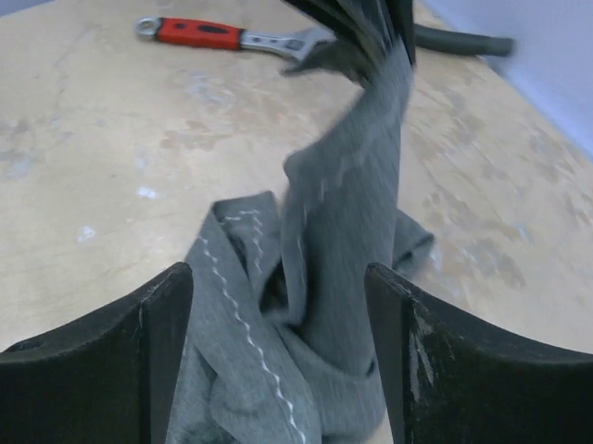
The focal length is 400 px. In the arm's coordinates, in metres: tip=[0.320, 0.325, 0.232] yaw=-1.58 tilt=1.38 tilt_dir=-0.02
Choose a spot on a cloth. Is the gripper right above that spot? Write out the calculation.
Cloth: pixel (279, 384)
Spot straight below the gripper: (271, 355)
Error right in the picture ≈ 0.006 m
Error up in the picture ≈ -0.022 m
Picture right, in the arm's axes = (cos(yaw), sin(yaw)) = (cos(-1.58), sin(-1.58)) = (-0.009, -1.000)
Picture up, in the arm's axes = (-sin(yaw), cos(yaw)) = (1.000, -0.009)
Move = error right · picture right + error up · picture up = 0.006 · (-0.009, -1.000) + (-0.022) · (1.000, -0.009) = (-0.022, -0.006) m
Target = tip + move = (0.320, 0.325) + (-0.022, -0.006) = (0.298, 0.319) m
Length of the move = √((-0.022)² + (-0.006)²) = 0.023 m
Lined up (within 0.02 m)? 0.023 ≥ 0.02, so no
